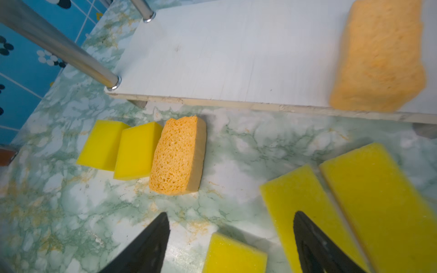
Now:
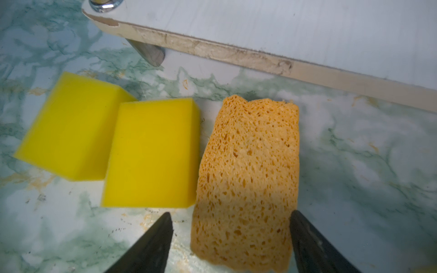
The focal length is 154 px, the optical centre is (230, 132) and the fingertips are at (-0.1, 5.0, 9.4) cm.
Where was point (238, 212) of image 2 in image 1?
[169, 169]
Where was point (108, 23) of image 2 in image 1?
[114, 94]
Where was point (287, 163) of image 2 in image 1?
[190, 144]
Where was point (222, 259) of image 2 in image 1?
[161, 190]
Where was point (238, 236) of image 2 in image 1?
[168, 179]
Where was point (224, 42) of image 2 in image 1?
[157, 95]
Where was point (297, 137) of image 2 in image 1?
[195, 131]
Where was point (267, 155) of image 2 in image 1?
[182, 142]
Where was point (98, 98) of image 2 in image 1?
[112, 129]
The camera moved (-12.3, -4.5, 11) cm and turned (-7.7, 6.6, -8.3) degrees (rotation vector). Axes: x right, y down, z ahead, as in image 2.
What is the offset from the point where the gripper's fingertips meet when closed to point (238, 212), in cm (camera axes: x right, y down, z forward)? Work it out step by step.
In image 1: (169, 169)
Lens distortion: small
Without the rotation = (169, 169) rotated by (7.7, -6.6, 8.3) degrees = (145, 138)
Parallax in x = 145 - 238 = -93 px
Pixels from centre = 145 - 230 = -85 px
Depth = (focal length * move right - pixels from centre * move ahead) / parallax = (154 * (-12.3) - (-85) * 11) / (-93) = (-1894.2 - (-935)) / (-93) = -959.2 / (-93) = 10.3 cm
Right of the camera ≈ 0.6 cm
Down from the camera ≈ 5.1 cm
From the fingertips = (right, down, depth) - fingertips = (0.6, 5.1, 10.3) - (-0.1, 5.0, 9.4) = (0.7, 0.1, 0.9) cm
Would the fingertips close on that exact spot? maybe
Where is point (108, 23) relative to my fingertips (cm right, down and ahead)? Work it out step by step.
In image 1: (114, 94)
Lens distortion: small
Without the rotation = (114, 94) rotated by (7.7, -6.6, 8.3) degrees = (85, 45)
Parallax in x = 85 - 108 = -23 px
Pixels from centre = 85 - 230 = -145 px
Depth = (focal length * move right - pixels from centre * move ahead) / parallax = (154 * (-12.3) - (-145) * 11) / (-23) = (-1894.2 - (-1595)) / (-23) = -299.2 / (-23) = 13.0 cm
Right of the camera ≈ -10.4 cm
Down from the camera ≈ -8.7 cm
From the fingertips = (right, down, depth) - fingertips = (-10.4, -8.7, 13.0) - (-0.1, 5.0, 9.4) = (-10.3, -13.7, 3.6) cm
Would the fingertips close on that exact spot? no
